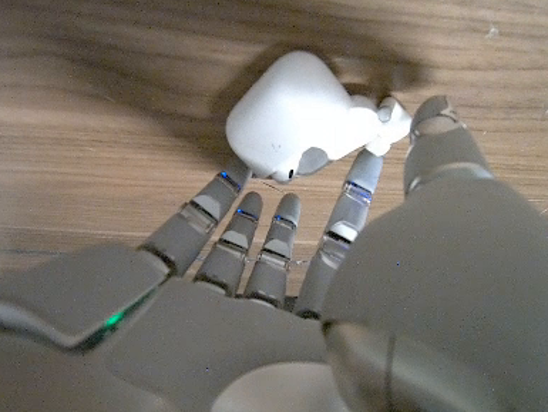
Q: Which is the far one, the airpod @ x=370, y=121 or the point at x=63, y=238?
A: The point at x=63, y=238
